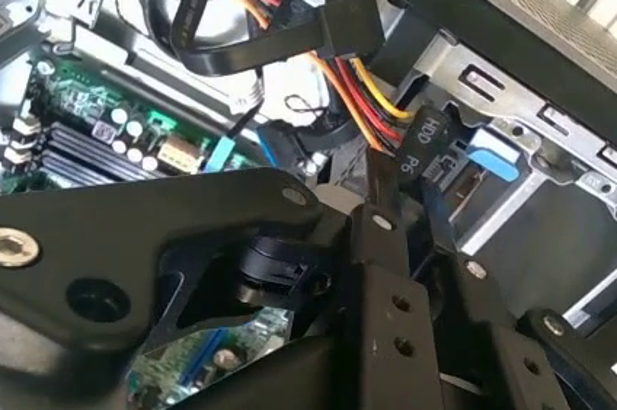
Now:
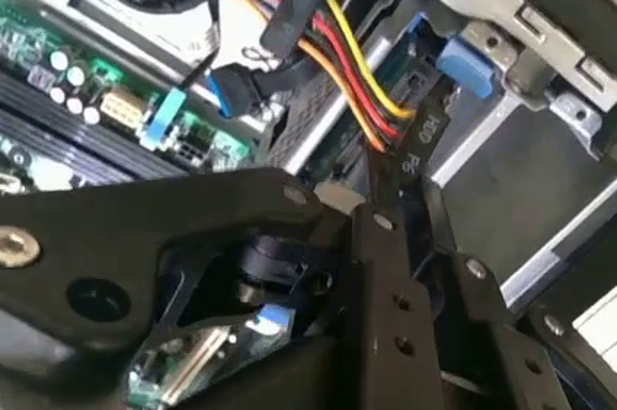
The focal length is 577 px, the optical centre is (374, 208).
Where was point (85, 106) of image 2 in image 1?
[144, 155]
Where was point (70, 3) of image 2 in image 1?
[127, 62]
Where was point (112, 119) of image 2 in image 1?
[168, 165]
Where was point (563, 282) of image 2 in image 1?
[598, 335]
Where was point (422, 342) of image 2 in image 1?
on the gripper
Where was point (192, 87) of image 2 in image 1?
[241, 133]
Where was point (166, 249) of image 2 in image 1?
on the gripper
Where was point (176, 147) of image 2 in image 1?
hidden
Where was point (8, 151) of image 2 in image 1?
hidden
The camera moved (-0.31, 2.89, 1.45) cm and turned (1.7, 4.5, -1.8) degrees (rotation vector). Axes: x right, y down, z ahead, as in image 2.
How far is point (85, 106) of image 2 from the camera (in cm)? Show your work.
Same point in image 1: (144, 155)
Lens distortion: small
With the camera's turn undone = (144, 155) rotated by (-1.7, -4.5, 1.8) degrees = (92, 163)
Disparity in y = 163 - 106 = 57 px
Pixels from centre = 163 - 208 = -45 px
Depth = (focal length * move down - pixels from centre * move ahead) / disparity = (577 * 2.89 - (-45) * 1.45) / 57 = (1667.53 - (-65.25)) / 57 = 1732.78 / 57 = 30.4 cm
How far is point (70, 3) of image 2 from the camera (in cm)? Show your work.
Same point in image 1: (127, 62)
Lens distortion: small
With the camera's turn undone = (127, 62) rotated by (-1.7, -4.5, 1.8) degrees = (78, 66)
Disparity in y = 66 - 3 = 63 px
Pixels from centre = 66 - 208 = -142 px
Depth = (focal length * move down - pixels from centre * move ahead) / disparity = (577 * 2.89 - (-142) * 1.45) / 63 = (1667.53 - (-205.9)) / 63 = 1873.43 / 63 = 29.7 cm
